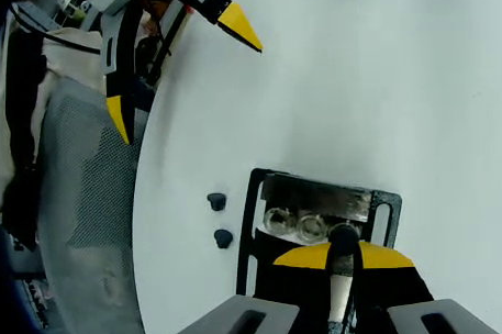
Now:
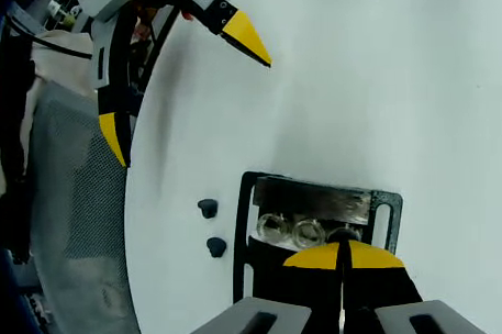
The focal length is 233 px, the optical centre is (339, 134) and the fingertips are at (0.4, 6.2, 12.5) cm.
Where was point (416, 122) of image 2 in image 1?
[417, 126]
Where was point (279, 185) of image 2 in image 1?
[286, 181]
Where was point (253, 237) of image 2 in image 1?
[259, 230]
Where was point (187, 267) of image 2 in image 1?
[192, 257]
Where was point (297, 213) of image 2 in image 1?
[301, 209]
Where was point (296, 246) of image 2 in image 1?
[299, 239]
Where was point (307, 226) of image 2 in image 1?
[310, 221]
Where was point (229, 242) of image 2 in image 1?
[235, 234]
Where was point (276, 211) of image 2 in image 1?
[282, 206]
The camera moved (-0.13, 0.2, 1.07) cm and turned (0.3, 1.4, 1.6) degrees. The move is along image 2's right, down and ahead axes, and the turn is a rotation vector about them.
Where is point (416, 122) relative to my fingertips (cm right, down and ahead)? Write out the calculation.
Same point in image 1: (417, 126)
Lens distortion: small
With the camera's turn undone = (417, 126) rotated by (-0.3, -1.4, -1.6) degrees = (410, 125)
Parallax in x = 410 - 416 = -6 px, too small to triangulate
Estimated depth ≈ 19.8 cm
Right of the camera ≈ 6.8 cm
Down from the camera ≈ -1.0 cm
Offset = (right, down, depth) - fingertips = (6.8, -1.0, 19.8) - (0.4, 6.2, 12.5) = (6.4, -7.2, 7.3) cm
Is that point where the fingertips would close? no
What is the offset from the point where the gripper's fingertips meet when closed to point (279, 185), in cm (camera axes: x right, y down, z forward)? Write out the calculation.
Same point in image 1: (286, 181)
Lens distortion: small
With the camera's turn undone = (286, 181) rotated by (-0.3, -1.4, -1.6) degrees = (281, 184)
Parallax in x = 281 - 279 = 2 px, too small to triangulate
Estimated depth ≈ 14.8 cm
Right of the camera ≈ -4.0 cm
Down from the camera ≈ 3.4 cm
Offset = (right, down, depth) - fingertips = (-4.0, 3.4, 14.8) - (0.4, 6.2, 12.5) = (-4.4, -2.8, 2.3) cm
Is that point where the fingertips would close? no
